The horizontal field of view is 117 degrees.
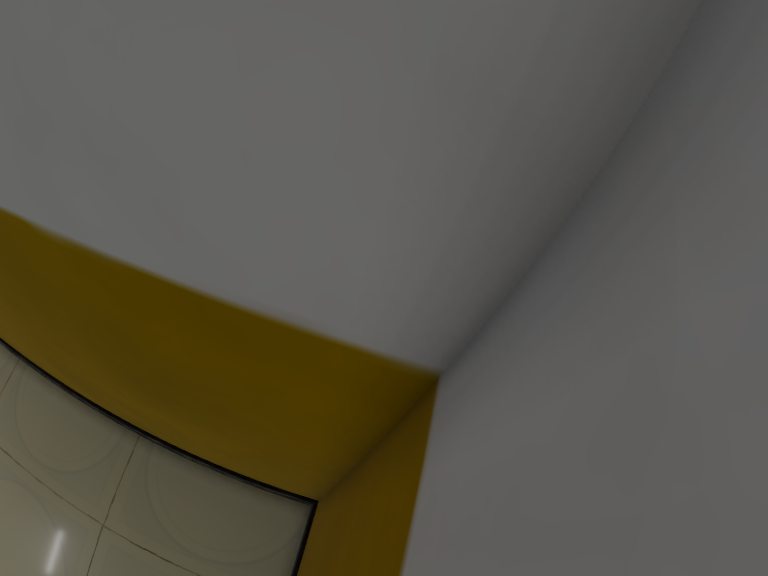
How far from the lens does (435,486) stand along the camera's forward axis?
0.11m

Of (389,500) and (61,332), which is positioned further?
(61,332)

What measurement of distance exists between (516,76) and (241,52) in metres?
0.06

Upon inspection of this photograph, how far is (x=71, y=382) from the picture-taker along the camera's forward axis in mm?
650

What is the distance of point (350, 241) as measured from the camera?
10.7 centimetres

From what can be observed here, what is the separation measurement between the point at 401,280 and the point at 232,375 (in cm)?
15.9

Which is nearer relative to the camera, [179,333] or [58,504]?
[179,333]

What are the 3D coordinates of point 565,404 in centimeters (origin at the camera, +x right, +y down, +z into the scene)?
(3.3, 2.1, 6.1)

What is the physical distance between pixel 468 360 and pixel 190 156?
111 mm

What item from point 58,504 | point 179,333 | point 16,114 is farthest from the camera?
point 58,504

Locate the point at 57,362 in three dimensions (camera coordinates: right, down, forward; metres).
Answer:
(-0.608, 0.139, 0.501)

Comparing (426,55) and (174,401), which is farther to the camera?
(174,401)

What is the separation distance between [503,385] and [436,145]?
0.06 m

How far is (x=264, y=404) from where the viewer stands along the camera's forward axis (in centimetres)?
25.2

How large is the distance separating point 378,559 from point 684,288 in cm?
16.2

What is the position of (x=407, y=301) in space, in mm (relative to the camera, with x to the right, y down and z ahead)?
(8, 4, 123)

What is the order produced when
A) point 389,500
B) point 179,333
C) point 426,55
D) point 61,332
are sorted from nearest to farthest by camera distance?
point 426,55
point 389,500
point 179,333
point 61,332

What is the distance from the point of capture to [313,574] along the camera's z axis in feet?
1.19

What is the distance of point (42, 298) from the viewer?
0.790 feet

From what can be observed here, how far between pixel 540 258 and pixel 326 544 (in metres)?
0.40

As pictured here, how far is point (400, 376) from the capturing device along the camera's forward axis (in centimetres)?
16.6

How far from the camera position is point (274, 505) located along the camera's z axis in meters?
0.89

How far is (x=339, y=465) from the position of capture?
14.29 inches
